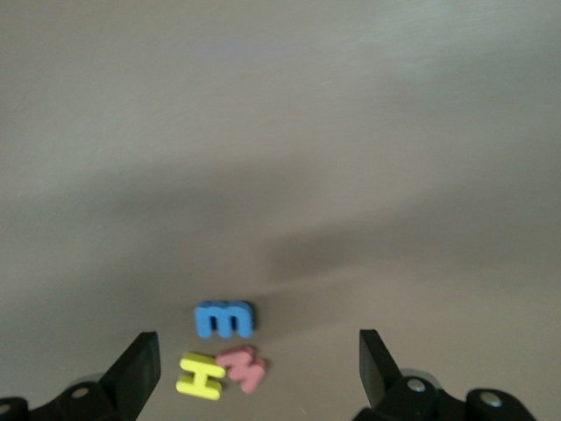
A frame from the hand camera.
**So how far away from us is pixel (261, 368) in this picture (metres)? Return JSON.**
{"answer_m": 0.241}

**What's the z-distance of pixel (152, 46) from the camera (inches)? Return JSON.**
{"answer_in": 7.5}

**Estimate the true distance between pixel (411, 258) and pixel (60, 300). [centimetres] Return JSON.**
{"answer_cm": 24.4}

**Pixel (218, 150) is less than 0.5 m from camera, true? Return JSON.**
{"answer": true}

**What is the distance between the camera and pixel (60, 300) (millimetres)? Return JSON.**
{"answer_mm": 238}

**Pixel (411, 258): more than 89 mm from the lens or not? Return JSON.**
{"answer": true}

